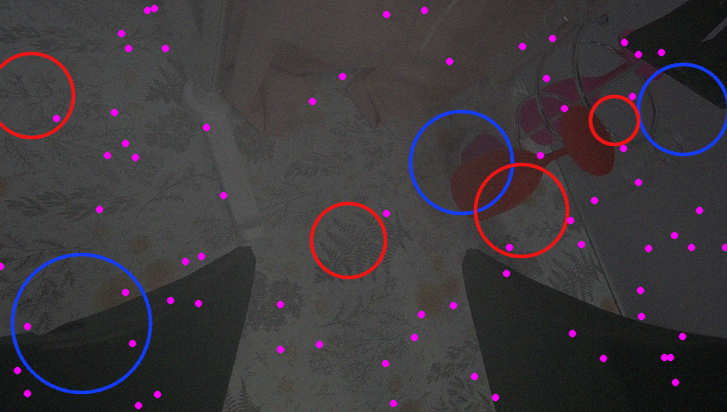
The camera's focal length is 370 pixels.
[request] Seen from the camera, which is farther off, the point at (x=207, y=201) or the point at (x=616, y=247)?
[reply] the point at (x=616, y=247)
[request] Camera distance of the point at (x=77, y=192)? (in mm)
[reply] 383 mm
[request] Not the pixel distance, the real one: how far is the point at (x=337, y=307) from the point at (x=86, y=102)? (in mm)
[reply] 373 mm
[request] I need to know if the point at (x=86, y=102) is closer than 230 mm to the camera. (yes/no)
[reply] no
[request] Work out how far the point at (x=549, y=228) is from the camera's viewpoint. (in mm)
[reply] 641 mm
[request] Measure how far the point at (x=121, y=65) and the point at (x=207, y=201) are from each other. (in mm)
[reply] 198 mm
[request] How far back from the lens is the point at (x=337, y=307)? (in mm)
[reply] 453 mm
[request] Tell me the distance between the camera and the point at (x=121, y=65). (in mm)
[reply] 440 mm
